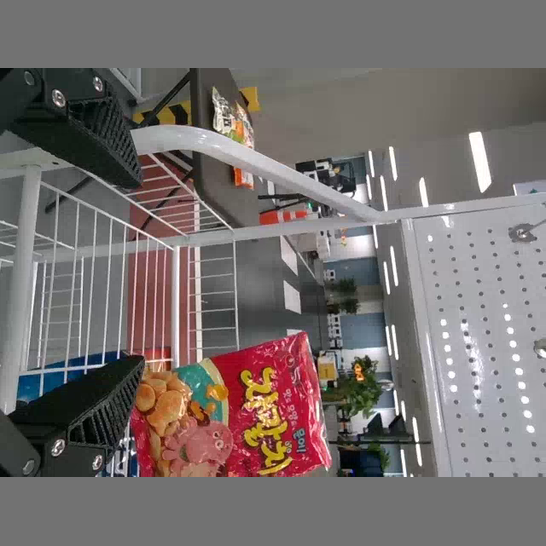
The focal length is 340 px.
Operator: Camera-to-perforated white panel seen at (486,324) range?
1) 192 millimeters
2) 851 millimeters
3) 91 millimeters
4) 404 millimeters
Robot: 4
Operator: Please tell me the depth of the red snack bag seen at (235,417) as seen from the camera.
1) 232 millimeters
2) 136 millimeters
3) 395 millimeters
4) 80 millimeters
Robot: 3
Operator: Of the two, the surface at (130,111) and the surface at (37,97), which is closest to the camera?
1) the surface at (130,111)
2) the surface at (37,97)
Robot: 2
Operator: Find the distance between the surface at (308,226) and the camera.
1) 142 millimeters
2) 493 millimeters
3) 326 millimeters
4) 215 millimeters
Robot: 2
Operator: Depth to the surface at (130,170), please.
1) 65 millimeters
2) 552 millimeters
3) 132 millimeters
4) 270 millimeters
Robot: 3
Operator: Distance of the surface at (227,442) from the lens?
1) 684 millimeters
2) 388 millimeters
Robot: 2
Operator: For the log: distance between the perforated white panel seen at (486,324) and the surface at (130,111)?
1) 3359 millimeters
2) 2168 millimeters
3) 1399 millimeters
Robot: 2
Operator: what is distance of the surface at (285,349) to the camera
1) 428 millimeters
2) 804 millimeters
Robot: 1
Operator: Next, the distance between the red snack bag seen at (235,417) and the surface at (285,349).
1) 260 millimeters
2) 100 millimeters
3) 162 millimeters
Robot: 2
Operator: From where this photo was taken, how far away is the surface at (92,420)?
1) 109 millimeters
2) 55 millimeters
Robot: 1
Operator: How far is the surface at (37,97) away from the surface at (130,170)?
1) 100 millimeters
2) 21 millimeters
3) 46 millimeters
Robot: 3
